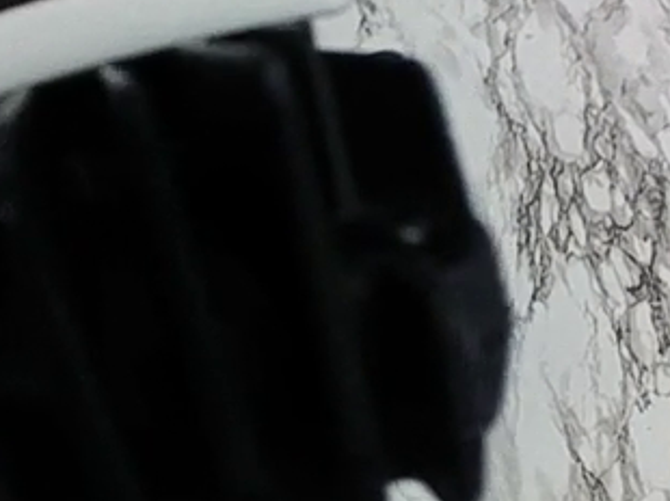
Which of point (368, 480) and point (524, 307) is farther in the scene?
point (524, 307)

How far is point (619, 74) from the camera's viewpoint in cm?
50.3

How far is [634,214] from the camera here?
455 mm

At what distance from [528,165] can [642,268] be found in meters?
0.10

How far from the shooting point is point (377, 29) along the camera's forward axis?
1.452 feet

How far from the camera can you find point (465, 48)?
462 millimetres

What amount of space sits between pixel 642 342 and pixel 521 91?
0.17 metres

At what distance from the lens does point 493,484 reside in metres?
0.35

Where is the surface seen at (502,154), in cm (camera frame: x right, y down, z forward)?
(10.0, -5.8, 43.6)

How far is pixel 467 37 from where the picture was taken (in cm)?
46.7

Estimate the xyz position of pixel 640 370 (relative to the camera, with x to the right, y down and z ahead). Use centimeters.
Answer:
(18.0, 6.8, 41.0)

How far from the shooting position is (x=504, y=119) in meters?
0.45

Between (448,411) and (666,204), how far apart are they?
0.49m

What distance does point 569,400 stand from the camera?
1.269 ft

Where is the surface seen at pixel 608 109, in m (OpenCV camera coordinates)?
(0.187, -0.099, 0.484)

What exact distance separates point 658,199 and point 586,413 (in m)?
0.17

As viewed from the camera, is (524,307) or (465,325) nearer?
(465,325)

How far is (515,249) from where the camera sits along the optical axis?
1.354ft

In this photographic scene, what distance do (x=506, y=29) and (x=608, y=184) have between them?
0.407 feet
